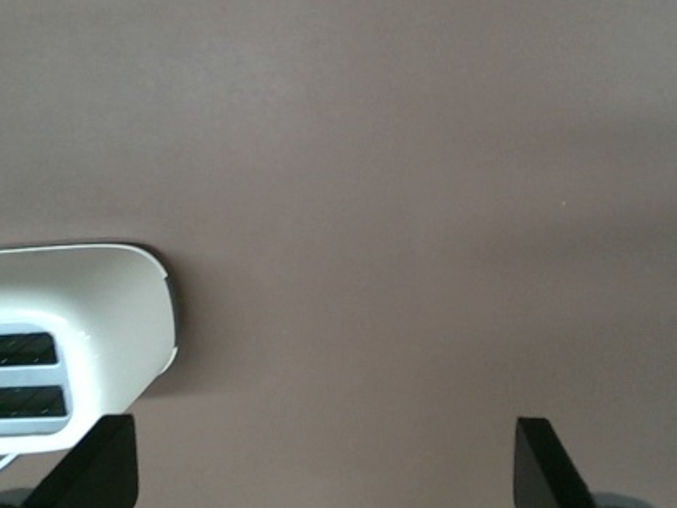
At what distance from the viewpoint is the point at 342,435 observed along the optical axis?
64.5 centimetres

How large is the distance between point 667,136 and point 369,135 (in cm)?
26.4

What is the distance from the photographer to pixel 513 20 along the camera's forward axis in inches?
21.17

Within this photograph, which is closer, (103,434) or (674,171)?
(103,434)

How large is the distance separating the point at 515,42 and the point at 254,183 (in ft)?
0.866

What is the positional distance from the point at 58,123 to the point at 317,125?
0.792 ft

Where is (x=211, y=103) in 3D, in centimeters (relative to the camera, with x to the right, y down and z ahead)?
(-11.4, -13.6, 58.0)

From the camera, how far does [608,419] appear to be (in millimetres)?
615

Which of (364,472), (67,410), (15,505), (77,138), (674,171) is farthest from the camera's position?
(364,472)

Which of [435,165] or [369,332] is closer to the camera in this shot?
[435,165]

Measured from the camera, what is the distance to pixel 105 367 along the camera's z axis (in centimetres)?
48.7

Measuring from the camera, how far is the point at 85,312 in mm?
480

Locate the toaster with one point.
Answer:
(14, 346)

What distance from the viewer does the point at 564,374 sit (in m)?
0.608

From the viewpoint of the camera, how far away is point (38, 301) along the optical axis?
473 mm

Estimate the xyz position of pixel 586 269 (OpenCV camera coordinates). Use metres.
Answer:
(0.228, 0.014, 0.583)

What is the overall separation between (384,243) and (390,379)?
13.4 centimetres

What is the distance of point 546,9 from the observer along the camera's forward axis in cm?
53.2
